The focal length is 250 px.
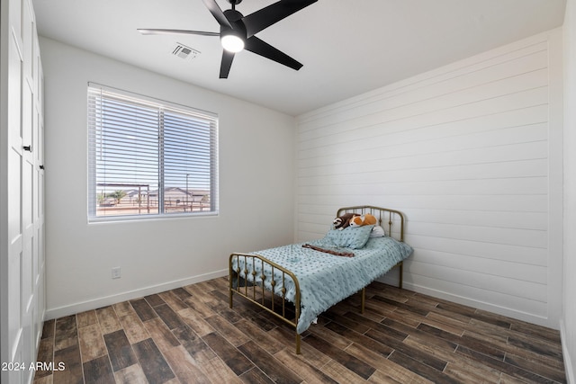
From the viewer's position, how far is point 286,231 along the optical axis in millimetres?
4555

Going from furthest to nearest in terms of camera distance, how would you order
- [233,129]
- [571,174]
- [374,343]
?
[233,129], [374,343], [571,174]

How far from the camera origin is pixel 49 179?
239cm

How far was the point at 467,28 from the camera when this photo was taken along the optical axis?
7.36 feet

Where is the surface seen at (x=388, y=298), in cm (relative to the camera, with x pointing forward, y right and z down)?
(297, 121, 128)

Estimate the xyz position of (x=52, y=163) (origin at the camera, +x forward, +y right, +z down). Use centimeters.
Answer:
(241, -230, -28)

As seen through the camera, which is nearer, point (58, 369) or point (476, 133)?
point (58, 369)

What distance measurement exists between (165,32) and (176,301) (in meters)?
2.67

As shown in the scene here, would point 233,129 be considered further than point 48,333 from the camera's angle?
Yes

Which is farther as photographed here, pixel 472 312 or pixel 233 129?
pixel 233 129

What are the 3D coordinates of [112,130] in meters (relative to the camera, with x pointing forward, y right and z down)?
(2.81, -1.99, -0.70)

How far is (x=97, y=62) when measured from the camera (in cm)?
266

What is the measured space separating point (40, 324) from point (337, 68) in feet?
12.4

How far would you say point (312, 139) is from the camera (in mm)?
4395

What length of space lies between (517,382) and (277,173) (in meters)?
3.63

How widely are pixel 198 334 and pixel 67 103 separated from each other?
2.60m

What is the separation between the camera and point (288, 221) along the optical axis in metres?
4.59

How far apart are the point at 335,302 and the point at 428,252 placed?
1621 mm

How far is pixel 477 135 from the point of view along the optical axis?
268 centimetres

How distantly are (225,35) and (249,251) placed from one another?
10.0ft

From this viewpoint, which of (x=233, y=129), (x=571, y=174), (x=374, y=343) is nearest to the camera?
(x=571, y=174)

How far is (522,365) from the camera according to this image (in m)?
1.80

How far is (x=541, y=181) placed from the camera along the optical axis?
2326mm
